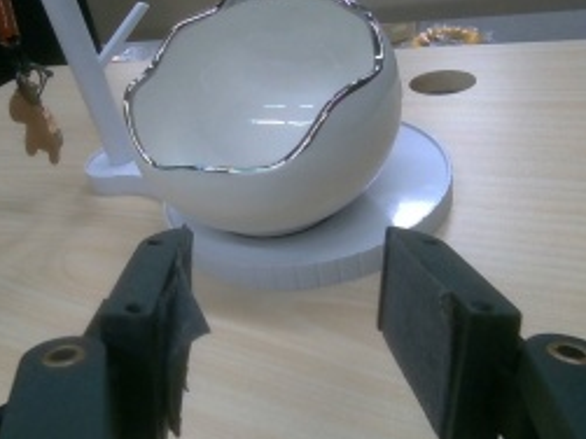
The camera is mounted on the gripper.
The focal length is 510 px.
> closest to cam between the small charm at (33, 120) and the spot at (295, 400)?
The spot at (295, 400) is in front.
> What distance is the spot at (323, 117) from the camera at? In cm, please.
Around 20.3 cm.
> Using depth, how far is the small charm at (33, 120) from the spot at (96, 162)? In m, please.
Looks like 0.063 m.
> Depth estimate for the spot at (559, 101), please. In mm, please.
Estimated at 366 mm.
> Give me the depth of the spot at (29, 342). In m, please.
Depth: 0.242 m.
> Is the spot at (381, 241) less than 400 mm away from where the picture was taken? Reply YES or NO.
YES
